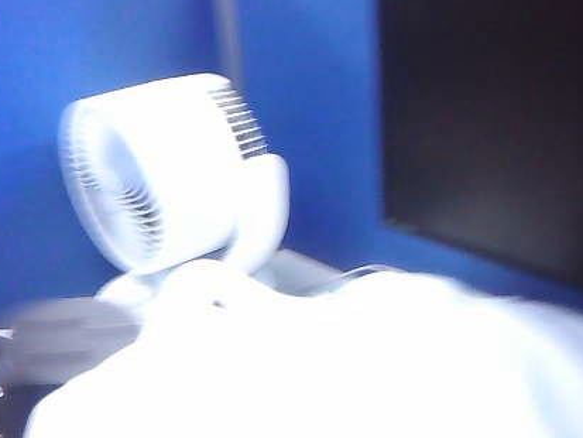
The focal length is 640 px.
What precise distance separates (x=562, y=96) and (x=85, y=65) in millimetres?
619

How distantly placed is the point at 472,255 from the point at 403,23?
210mm

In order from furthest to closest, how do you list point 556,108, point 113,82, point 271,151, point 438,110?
1. point 271,151
2. point 113,82
3. point 438,110
4. point 556,108

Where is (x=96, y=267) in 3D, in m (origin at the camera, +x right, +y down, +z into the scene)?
(-0.277, 0.070, 0.932)

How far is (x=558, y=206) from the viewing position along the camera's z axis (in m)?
0.49

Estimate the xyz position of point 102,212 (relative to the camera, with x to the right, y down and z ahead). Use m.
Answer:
(-0.237, -0.008, 0.823)

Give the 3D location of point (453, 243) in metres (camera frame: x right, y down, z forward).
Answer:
(0.149, 0.023, 0.581)

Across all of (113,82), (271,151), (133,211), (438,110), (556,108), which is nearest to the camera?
(556,108)

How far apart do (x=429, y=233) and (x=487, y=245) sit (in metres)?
0.06

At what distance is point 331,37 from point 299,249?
0.36 meters

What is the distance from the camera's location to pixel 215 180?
0.71 m

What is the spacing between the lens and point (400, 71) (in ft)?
1.80

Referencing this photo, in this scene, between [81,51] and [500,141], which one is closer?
[500,141]

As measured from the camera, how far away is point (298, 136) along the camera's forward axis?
3.308ft

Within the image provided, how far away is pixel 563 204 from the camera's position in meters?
0.48

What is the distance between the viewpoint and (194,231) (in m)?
0.72

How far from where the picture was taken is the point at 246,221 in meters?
0.75

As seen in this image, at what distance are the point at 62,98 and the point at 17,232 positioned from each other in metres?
0.18

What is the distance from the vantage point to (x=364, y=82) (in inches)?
34.57

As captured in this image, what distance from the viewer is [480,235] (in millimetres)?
554

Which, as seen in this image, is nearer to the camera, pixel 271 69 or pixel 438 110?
pixel 438 110

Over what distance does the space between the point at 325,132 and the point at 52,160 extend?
14.91 inches

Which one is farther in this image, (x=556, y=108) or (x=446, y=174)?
(x=446, y=174)
